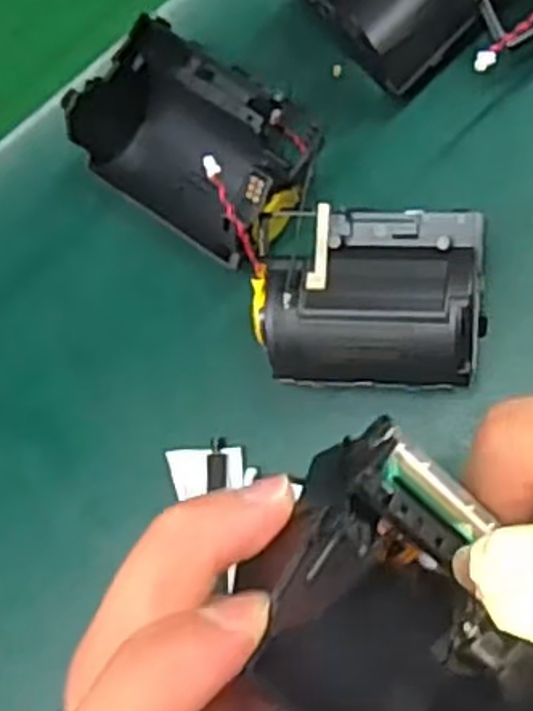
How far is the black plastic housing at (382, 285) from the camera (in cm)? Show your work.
Endpoints: (251, 296), (483, 296)
True size ~ 7.4 cm
Size in pixels = 483 - 251 = 232 px
Focal length ~ 910 px
Distance = focal length * true size / size in pixels = 910 * 7.4 / 232 = 29.0 cm
